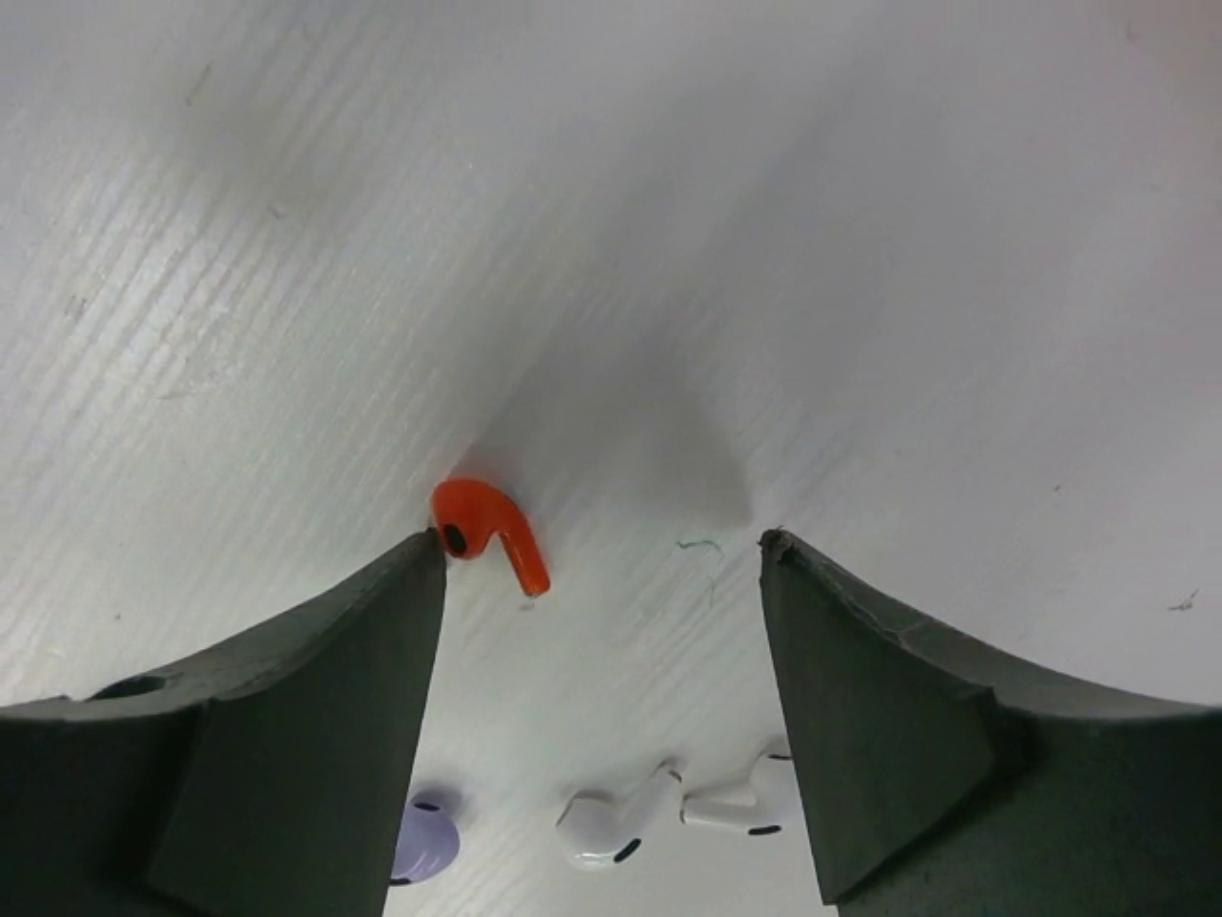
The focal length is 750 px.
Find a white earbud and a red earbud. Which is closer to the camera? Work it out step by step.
White earbud: pixel (600, 831), depth ≈ 17.6 cm
Red earbud: pixel (472, 511), depth ≈ 14.6 cm
Depths: 14.6 < 17.6
Answer: red earbud
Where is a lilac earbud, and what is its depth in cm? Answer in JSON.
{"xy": [426, 849], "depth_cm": 16.8}
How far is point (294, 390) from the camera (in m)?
0.136
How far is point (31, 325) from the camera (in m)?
0.126
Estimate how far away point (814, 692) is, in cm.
11.2
